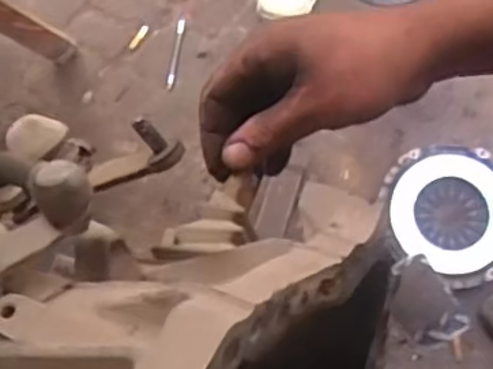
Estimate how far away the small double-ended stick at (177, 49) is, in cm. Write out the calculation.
Endpoints: (183, 16), (169, 90)
Physical size: about 14.2 cm
Size in pixels = sqrt((183 - 169)^2 + (90 - 16)^2) = 75 px
Focal length: about 780 px
Distance from the camera = focal length * physical size / size in pixels = 780 * 14.2 / 75 = 147.7 cm
